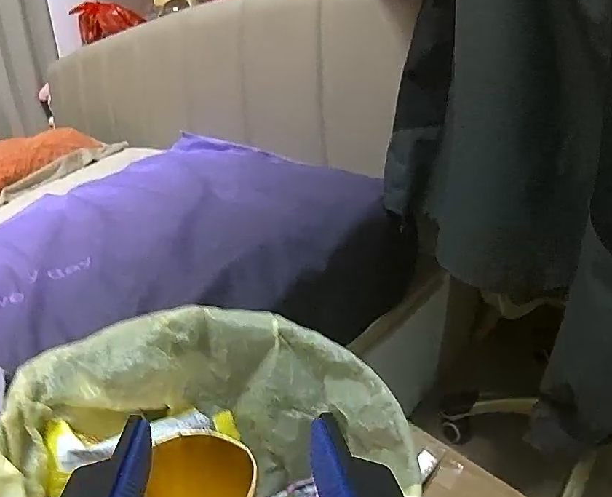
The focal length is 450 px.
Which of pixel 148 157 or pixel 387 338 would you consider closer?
pixel 387 338

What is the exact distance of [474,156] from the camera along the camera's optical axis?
16.71 inches

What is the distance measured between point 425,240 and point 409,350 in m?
0.205

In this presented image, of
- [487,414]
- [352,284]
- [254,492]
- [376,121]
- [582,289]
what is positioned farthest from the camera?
[487,414]

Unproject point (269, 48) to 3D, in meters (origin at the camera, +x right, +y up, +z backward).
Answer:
(-0.054, 0.370, -0.770)

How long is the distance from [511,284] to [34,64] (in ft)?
8.108

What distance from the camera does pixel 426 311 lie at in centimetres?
79.3

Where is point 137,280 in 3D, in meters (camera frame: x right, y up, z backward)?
(-0.171, -0.031, -0.436)

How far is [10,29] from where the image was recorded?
1.806 m

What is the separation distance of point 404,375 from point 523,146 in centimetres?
52.8

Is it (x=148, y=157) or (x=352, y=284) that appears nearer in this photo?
(x=352, y=284)

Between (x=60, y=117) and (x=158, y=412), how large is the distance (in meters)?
1.584

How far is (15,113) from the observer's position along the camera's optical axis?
6.429 ft

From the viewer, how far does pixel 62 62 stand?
1.345 m

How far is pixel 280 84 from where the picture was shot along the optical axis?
30.83 inches

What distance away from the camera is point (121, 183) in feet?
2.600

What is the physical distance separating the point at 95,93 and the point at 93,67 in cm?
8.6

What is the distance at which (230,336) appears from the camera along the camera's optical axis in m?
0.260

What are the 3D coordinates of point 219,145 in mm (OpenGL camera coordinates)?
(-174, 219, -913)

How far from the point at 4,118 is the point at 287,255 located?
2227mm

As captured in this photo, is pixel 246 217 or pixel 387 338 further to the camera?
pixel 387 338

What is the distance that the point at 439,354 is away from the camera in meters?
0.919

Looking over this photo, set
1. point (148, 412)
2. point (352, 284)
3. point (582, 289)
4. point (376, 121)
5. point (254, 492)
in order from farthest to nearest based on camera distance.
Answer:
point (376, 121) > point (352, 284) > point (582, 289) > point (148, 412) > point (254, 492)
